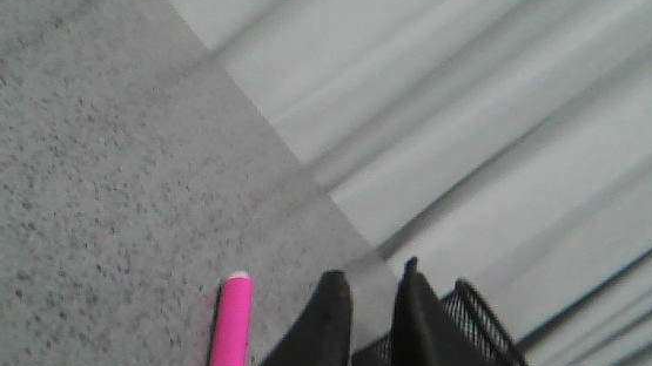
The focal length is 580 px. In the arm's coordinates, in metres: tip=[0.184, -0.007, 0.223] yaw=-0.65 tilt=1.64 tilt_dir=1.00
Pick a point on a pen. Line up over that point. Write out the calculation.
Pen: pixel (229, 343)
Where the gripper would land: below the picture
Offset right in the picture ≈ 0.032 m
Offset up in the picture ≈ 0.136 m
Picture right, in the arm's axes = (cos(yaw), sin(yaw)) = (cos(-0.65), sin(-0.65)) = (0.796, -0.605)
Picture up, in the arm's axes = (-sin(yaw), cos(yaw)) = (0.605, 0.796)
Move = offset right × picture right + offset up × picture up = 0.032 × (0.796, -0.605) + 0.136 × (0.605, 0.796) = (0.108, 0.089) m
New position = tip + move = (0.184, -0.007) + (0.108, 0.089) = (0.292, 0.082) m
Distance to move = √(0.108² + 0.089²) = 0.140 m
Lined up before moving (within 0.02 m)? 0.140 ≥ 0.02, so no
